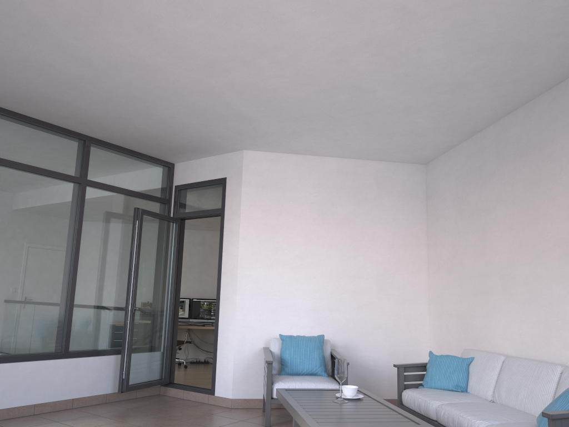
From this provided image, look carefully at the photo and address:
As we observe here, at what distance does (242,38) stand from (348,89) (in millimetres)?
1116

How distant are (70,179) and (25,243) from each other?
2.73 ft

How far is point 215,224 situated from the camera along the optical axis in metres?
9.60

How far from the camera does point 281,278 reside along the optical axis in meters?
5.64

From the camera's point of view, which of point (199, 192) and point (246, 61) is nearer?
point (246, 61)

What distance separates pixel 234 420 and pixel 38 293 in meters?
2.32

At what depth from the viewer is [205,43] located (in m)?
3.46

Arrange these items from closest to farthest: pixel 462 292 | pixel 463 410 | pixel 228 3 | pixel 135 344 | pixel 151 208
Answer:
pixel 228 3 → pixel 463 410 → pixel 462 292 → pixel 135 344 → pixel 151 208

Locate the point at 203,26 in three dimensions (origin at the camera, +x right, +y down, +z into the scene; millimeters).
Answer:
(-537, -1229, 3248)

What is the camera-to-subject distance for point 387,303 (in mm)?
5797

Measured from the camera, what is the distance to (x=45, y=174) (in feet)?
16.6

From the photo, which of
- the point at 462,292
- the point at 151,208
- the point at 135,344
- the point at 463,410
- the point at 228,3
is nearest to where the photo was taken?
the point at 228,3

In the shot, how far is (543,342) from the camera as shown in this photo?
3890mm

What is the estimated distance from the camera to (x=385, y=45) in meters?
3.40

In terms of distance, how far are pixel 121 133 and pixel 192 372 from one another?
4.90 metres

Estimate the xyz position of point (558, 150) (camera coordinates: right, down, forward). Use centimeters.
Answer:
(214, -49, 385)

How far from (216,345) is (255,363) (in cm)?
49

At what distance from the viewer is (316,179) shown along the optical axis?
5922mm

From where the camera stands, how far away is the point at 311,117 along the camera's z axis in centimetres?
476

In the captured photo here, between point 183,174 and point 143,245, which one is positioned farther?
point 183,174

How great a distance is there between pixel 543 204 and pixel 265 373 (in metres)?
3.01

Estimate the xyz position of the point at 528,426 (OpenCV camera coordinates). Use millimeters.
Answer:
(1530, 1335, 3087)
